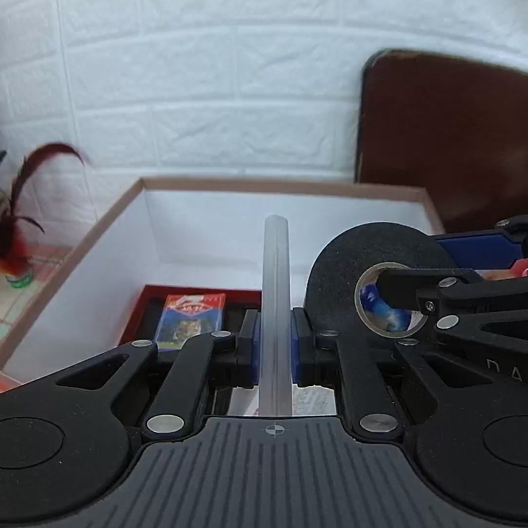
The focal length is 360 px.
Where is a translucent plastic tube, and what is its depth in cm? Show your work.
Location: (275, 290)
Edge pixels: (261, 315), (291, 315)
Size in pixels = 291 - 261 = 30 px
Physical size ≈ 1.2 cm
Depth = focal length * physical size / size in pixels = 360 * 1.2 / 30 = 14.4 cm
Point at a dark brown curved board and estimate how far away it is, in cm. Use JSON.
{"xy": [475, 134], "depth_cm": 31.2}
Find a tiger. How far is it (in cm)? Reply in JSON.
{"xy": [187, 321], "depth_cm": 31.9}
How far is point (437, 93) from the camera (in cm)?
29.9
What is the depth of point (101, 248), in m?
0.31
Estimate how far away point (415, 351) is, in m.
0.09
